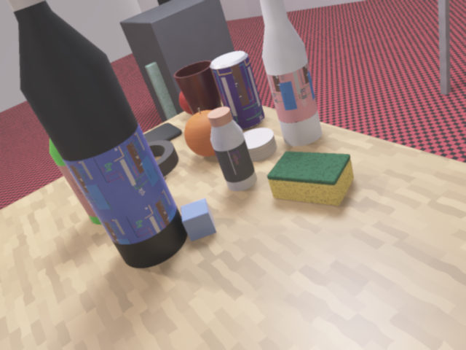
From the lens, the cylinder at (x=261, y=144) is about 599 millimetres away.
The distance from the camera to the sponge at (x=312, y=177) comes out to 468 millimetres.
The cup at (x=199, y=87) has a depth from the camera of 707 millimetres.
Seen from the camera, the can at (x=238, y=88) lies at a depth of 664 millimetres.
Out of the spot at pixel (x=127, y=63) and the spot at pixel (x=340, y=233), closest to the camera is the spot at pixel (x=340, y=233).
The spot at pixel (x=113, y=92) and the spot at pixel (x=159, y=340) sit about 243 millimetres from each other.
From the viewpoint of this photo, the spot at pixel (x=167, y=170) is 656 millimetres away.
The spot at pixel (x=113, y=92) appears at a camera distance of 396 millimetres.
